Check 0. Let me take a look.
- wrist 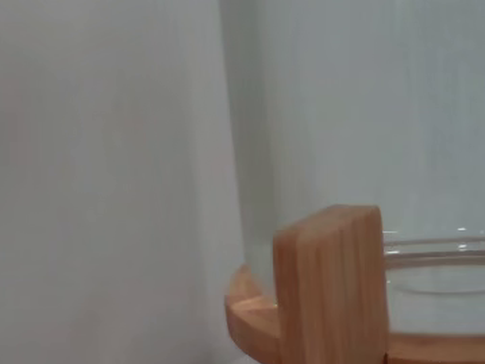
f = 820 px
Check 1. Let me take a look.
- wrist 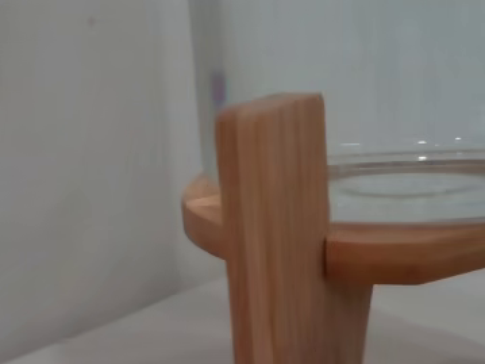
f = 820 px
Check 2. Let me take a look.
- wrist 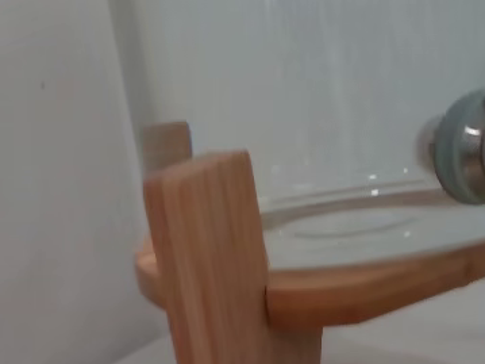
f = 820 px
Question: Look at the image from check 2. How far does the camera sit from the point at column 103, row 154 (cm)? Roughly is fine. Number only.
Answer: 45

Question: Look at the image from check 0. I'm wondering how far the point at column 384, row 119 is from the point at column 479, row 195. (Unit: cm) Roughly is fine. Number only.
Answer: 3

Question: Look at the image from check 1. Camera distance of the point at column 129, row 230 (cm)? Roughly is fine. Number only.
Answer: 45

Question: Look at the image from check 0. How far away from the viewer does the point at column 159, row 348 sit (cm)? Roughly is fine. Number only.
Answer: 44

